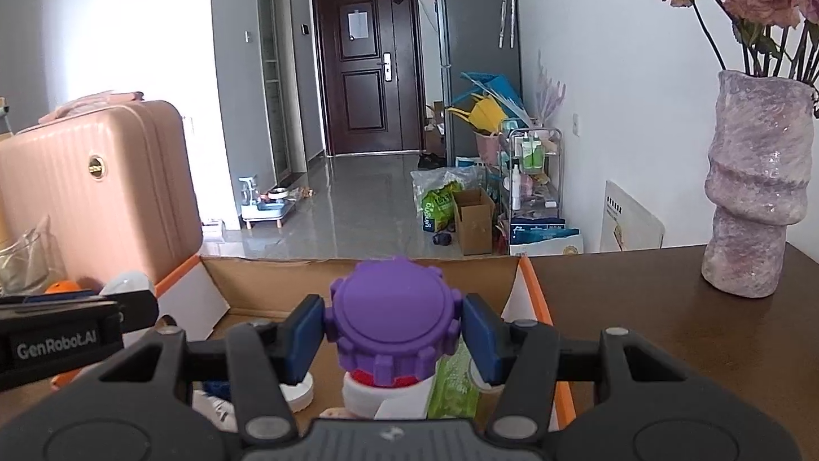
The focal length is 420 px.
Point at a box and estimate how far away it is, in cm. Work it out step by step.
Location: (475, 208)
Opposite edges: (455, 223), (491, 220)
Span in pixels = √((491 − 455)² + (223 − 220)²) = 36 px
Real span ≈ 18.9 cm
Distance from the camera = focal length × real span / span in pixels = 420 × 18.9 / 36 = 220.5 cm
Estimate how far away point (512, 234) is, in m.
1.774
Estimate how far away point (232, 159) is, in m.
2.741
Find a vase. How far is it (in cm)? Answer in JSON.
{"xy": [751, 193], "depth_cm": 30.8}
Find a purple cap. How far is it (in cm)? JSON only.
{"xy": [390, 321], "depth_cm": 13.3}
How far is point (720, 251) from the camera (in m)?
0.365
